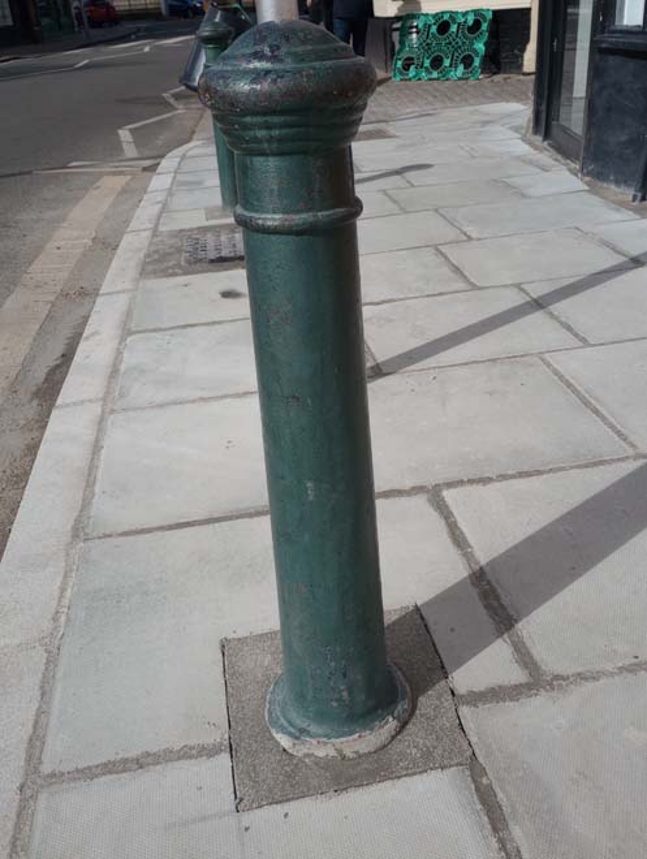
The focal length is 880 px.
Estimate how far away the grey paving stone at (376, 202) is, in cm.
678.1
